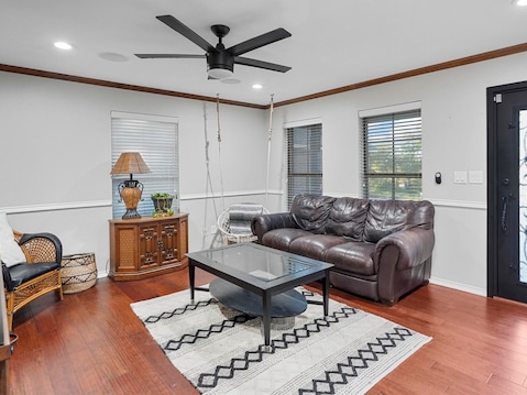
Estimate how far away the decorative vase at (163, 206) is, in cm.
442.2
